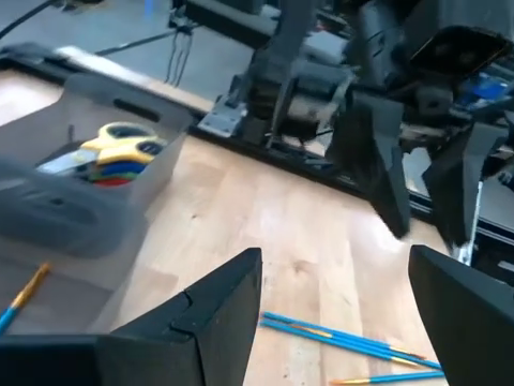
Wrist camera up/down from the tool axis toward the blue shaft near x=12, y=310 ... down
the blue shaft near x=12, y=310 lateral displacement from the jaws ... 20.9 cm left
fingertip plane to the blue shaft near x=12, y=310 ... 9.7 cm
